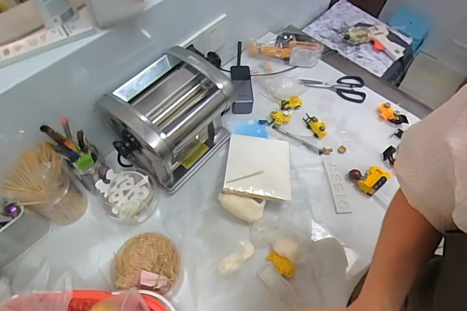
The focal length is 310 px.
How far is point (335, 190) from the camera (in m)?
0.712
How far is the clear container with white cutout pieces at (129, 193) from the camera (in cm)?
65.8
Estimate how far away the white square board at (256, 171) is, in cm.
71.2
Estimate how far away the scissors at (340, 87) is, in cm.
87.2
